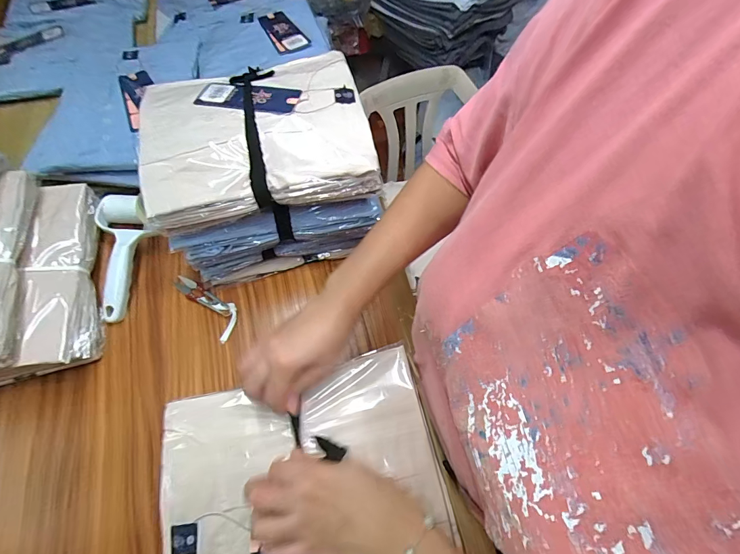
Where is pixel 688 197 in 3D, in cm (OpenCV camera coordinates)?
(11.8, -2.9, 14.2)

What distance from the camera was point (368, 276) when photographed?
0.379 metres

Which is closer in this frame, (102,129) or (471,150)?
(471,150)

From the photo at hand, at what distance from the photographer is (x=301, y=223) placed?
1.565ft

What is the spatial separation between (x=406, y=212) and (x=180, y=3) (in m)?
0.748

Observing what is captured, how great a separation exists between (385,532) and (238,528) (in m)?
0.140

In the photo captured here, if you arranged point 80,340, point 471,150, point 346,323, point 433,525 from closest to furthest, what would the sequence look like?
point 433,525, point 471,150, point 346,323, point 80,340

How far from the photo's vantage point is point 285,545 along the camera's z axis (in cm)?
29.3

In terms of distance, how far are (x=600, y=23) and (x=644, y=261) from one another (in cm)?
11.0

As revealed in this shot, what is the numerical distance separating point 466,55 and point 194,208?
4.837 feet

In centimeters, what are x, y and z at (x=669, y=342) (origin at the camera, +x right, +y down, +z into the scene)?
(12.1, 2.7, 15.4)

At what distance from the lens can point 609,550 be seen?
0.161m

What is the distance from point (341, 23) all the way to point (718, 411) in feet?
5.779

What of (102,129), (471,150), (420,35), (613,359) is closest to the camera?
(613,359)

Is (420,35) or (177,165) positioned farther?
(420,35)

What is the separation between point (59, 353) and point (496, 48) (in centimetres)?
199.9

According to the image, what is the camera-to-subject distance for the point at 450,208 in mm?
383

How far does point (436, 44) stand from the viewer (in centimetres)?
141.2

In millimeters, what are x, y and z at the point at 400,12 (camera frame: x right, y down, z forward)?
(117, -1034, 1494)

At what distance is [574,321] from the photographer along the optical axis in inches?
7.41

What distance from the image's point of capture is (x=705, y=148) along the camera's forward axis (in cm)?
13.9

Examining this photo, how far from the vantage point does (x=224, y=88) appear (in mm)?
457

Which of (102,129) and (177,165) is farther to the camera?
(102,129)
